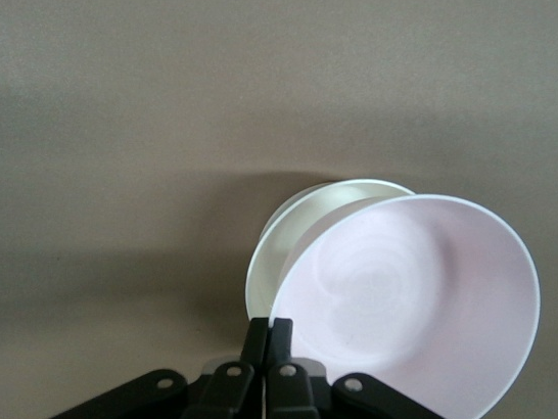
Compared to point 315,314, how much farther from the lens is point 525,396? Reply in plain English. The depth offset of point 525,396 relative to point 315,314 is 10.6 centimeters.
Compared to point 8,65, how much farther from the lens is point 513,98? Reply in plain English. The depth offset of point 513,98 relative to point 8,65 is 5.1 centimeters.
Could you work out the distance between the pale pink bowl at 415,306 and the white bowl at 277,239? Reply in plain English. The Euclidean distance from the pale pink bowl at 415,306 to the white bowl at 277,239 measures 8.4 centimeters.
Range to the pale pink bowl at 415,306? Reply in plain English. From the lens, the pale pink bowl at 415,306 is about 20.8 centimeters away.
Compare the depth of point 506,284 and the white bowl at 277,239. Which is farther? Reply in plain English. In this photo, of point 506,284 and the white bowl at 277,239, the more distant one is the white bowl at 277,239.
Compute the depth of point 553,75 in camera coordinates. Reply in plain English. Point 553,75 sits 24.6 centimeters from the camera.
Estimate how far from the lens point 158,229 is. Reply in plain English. From where the picture was taken, point 158,229 is about 22.7 centimeters away.
